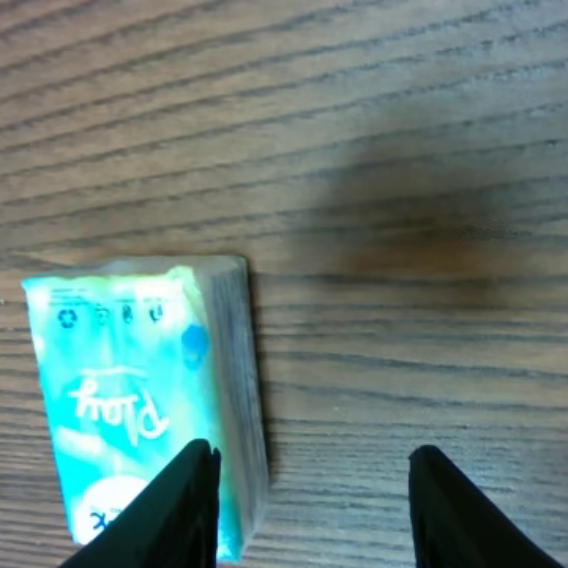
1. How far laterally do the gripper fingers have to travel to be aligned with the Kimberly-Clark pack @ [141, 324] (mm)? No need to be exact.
Left 42 mm
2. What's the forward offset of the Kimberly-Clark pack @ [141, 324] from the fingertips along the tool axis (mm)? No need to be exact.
27 mm
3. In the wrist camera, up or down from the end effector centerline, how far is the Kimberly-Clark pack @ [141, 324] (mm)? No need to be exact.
Up 15 mm
